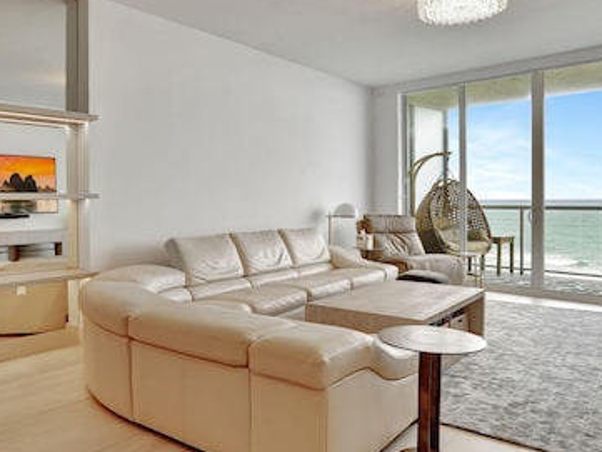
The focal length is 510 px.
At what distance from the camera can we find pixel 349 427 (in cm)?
206

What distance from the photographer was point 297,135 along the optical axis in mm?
5954

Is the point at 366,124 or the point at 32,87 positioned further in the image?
the point at 366,124

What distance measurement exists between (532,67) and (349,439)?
5.40 m

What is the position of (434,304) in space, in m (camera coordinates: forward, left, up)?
(3.58, -0.88, -0.51)

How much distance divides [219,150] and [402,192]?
3.33 meters

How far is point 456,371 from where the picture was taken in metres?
3.51

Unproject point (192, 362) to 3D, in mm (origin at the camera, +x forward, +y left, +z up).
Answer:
(2234, 483, -593)

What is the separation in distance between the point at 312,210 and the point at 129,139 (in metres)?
2.79

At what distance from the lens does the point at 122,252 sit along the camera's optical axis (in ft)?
13.2

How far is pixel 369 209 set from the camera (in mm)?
7461

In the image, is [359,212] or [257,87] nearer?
[257,87]

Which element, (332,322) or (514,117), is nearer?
(332,322)

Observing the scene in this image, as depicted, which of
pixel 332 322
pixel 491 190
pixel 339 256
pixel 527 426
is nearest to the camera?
pixel 527 426

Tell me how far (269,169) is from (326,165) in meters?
1.15

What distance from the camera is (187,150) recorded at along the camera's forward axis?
15.0ft

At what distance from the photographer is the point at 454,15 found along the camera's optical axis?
350 centimetres

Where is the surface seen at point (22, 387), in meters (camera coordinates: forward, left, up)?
(2.99, 1.69, -0.97)

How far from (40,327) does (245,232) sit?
1.96m

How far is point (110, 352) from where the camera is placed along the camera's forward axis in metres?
2.61

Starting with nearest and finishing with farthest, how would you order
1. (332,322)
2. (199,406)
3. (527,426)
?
(199,406)
(527,426)
(332,322)

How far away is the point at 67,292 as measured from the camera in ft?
12.8

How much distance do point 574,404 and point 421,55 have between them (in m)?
3.97
